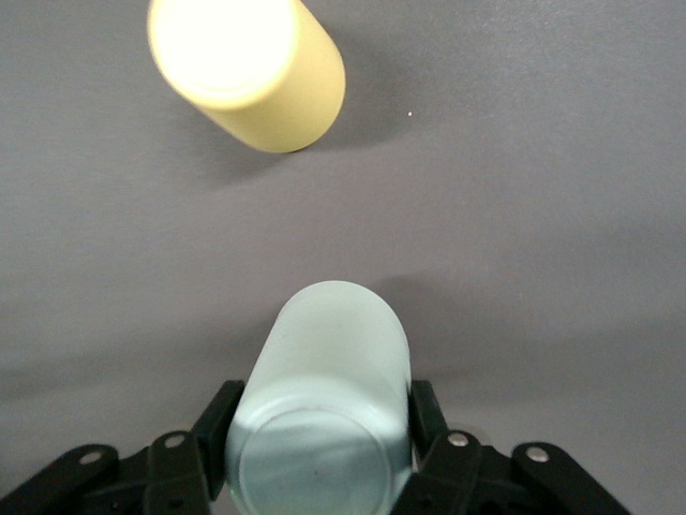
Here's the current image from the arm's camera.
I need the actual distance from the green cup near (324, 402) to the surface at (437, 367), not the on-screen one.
about 5.9 inches
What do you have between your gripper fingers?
A pale green cup-like object
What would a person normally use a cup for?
A cup is normally used for holding drinks.
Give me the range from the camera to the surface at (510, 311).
about 9.5 inches
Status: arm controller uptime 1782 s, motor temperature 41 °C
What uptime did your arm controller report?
The arm controller reported an uptime of 1782 s.
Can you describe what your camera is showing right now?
Two cup-like objects, one pale green between black gripper fingers and one yellow near the top, are on a plain grey surface.
